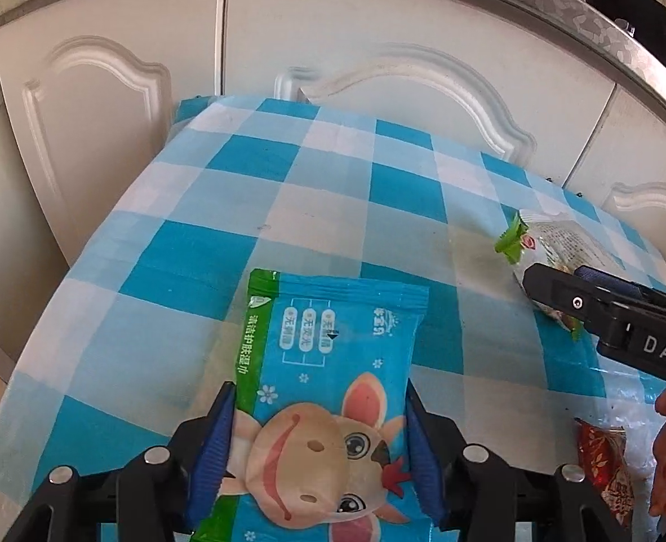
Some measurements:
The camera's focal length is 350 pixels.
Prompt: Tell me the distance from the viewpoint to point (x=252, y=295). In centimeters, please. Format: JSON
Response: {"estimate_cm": 13.6}

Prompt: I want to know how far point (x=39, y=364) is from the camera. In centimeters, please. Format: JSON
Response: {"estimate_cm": 10.9}

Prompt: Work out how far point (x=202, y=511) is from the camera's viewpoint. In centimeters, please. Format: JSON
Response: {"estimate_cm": 6.5}

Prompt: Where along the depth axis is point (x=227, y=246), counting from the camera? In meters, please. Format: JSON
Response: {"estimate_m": 0.174}

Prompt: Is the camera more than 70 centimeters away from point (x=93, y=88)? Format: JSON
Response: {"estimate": false}

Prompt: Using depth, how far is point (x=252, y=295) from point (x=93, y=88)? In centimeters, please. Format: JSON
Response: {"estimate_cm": 40.5}

